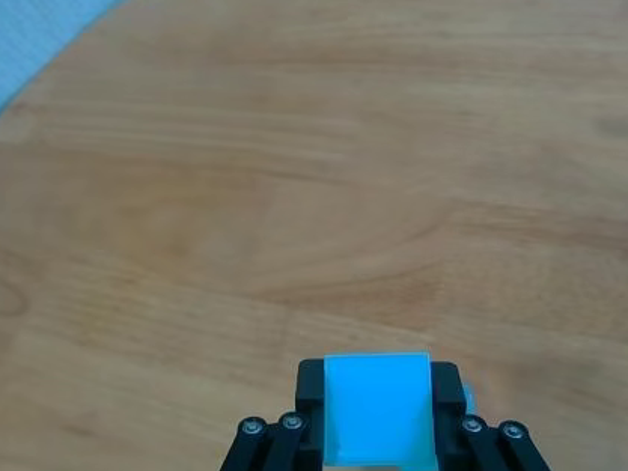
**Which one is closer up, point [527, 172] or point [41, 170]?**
point [527, 172]

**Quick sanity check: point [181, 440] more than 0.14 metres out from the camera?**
Yes

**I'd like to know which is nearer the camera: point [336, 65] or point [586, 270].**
point [586, 270]

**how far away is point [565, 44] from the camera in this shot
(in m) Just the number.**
0.336

